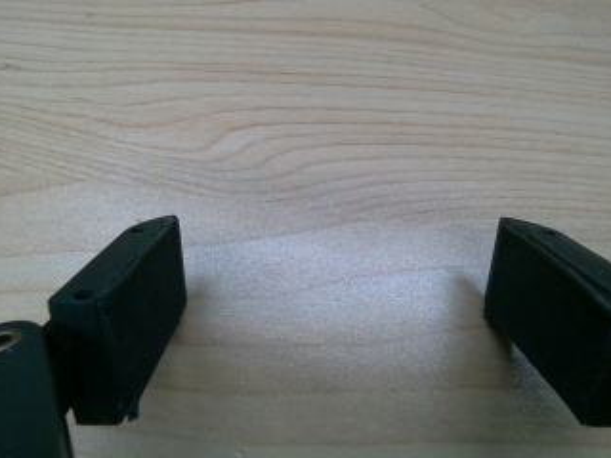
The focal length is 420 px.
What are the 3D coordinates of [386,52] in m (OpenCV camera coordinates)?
(0.028, -0.062, 0.145)

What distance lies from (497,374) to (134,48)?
0.151 metres

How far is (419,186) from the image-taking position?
12.0cm

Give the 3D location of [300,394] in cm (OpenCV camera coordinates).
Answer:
(-0.1, 3.7, 9.3)

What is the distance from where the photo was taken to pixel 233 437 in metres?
0.089

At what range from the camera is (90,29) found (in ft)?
0.489

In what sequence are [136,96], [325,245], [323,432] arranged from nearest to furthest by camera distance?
[323,432] → [325,245] → [136,96]

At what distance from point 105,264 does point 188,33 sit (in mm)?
111

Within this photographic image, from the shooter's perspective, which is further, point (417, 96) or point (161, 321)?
point (417, 96)

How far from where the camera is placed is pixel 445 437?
3.54 inches

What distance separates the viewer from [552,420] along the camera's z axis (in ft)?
0.302

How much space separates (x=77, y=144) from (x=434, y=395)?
12.1cm

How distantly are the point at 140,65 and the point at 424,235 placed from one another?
0.109 m

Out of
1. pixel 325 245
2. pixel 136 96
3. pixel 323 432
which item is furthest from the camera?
pixel 136 96

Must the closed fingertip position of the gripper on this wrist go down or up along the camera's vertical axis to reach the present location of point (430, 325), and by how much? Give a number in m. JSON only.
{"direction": "down", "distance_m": 0.017}

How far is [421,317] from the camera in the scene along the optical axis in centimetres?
10.2

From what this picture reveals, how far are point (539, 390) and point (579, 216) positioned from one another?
5.1 centimetres

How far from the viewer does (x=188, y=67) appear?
0.461ft

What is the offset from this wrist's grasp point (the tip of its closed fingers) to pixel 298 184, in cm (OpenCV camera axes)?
(-1.0, -1.9, 0.7)

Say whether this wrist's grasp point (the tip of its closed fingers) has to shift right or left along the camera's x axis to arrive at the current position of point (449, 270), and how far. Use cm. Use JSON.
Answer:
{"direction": "right", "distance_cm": 2.9}

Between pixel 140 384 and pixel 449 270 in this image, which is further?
pixel 449 270

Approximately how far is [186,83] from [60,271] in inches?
2.80

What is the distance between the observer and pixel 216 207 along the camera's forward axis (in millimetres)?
115

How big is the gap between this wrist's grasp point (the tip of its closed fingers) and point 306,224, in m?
0.011

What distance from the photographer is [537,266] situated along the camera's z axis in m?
0.074

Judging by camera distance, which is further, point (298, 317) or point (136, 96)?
point (136, 96)

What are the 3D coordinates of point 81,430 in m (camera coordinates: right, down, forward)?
(-0.043, 0.038, 0.078)
